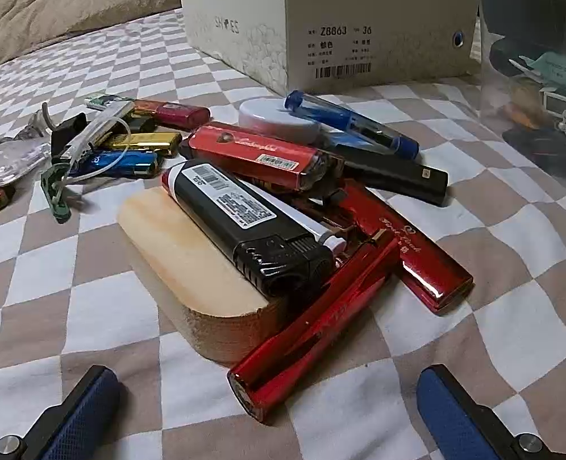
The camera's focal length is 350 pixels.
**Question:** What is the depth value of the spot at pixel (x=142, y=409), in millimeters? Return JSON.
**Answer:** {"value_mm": 91}

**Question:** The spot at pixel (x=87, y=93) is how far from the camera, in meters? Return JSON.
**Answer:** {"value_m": 0.340}

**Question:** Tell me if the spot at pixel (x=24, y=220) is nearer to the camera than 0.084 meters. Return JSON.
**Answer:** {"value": false}

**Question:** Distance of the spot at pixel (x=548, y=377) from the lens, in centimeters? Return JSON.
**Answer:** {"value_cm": 8.6}

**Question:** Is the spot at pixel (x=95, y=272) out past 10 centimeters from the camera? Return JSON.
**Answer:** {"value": true}

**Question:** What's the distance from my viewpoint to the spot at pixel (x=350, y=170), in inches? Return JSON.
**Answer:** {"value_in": 7.1}

